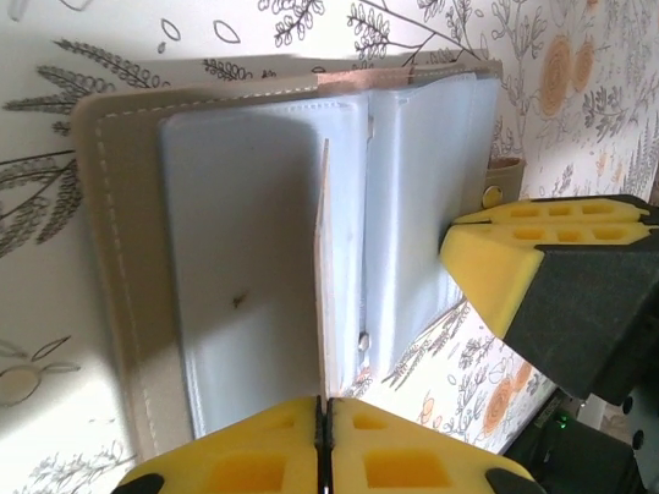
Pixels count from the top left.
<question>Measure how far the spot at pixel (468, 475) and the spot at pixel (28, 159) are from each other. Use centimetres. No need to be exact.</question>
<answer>8 centimetres</answer>
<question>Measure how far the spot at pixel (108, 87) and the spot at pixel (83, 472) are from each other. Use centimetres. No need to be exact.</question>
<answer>8 centimetres</answer>
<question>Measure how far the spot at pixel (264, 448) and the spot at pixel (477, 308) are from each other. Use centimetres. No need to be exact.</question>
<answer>12 centimetres</answer>
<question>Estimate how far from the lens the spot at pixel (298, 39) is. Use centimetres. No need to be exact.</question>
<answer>I'd estimate 12 centimetres.</answer>
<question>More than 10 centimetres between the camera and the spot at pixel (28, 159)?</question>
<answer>no</answer>
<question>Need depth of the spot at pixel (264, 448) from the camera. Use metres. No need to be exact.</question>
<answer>Around 0.07 metres.</answer>
